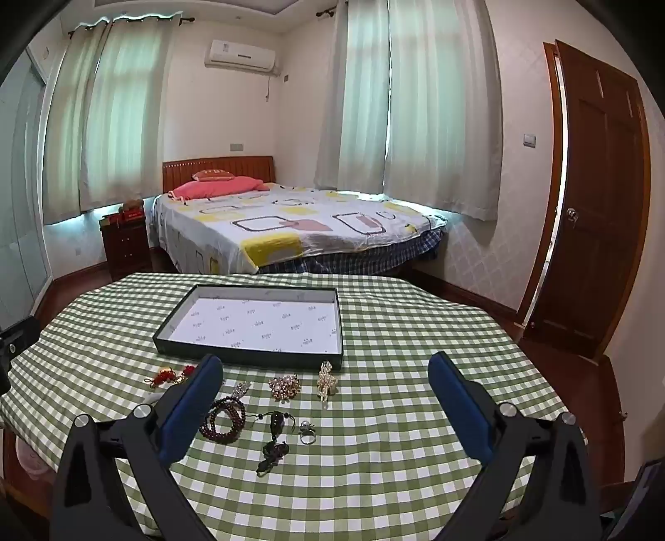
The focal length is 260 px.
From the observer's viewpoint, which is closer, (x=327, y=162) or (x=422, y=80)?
(x=422, y=80)

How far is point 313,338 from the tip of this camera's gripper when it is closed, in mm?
338

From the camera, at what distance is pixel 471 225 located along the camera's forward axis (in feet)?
4.982

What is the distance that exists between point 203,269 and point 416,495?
1098 mm

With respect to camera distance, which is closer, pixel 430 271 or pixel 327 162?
pixel 430 271

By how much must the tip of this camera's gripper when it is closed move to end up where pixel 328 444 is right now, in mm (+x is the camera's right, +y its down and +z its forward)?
(4, 157, 140)

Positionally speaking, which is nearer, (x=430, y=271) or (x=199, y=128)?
(x=430, y=271)

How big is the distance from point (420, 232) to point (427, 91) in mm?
1069

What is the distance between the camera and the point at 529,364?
0.380 metres

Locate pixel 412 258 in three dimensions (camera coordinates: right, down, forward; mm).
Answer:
(542, -171, 1490)

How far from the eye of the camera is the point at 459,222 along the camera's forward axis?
157.8 cm

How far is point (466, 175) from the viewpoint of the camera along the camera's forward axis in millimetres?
1363

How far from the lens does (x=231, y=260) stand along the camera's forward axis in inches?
30.78

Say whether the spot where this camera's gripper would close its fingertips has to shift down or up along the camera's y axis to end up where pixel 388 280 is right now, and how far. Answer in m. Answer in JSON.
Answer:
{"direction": "up", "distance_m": 0.053}

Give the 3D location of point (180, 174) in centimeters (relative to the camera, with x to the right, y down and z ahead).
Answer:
(-150.0, -116.5, 218.1)

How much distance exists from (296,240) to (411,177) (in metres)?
1.260

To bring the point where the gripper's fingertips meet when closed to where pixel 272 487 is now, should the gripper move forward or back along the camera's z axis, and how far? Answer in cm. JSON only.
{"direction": "forward", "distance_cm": 8.1}

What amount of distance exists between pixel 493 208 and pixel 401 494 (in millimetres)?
1702

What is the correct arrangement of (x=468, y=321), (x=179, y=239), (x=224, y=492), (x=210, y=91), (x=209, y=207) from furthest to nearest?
(x=210, y=91) → (x=209, y=207) → (x=179, y=239) → (x=468, y=321) → (x=224, y=492)

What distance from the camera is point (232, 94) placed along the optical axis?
2.211m

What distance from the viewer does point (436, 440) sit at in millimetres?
266

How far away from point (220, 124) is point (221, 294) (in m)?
2.717

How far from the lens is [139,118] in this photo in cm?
157.2

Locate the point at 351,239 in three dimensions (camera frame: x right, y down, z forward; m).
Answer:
(0.117, -0.198, 1.057)

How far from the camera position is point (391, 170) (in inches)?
70.07

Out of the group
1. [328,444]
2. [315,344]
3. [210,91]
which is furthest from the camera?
[210,91]

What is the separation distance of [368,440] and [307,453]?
76 mm
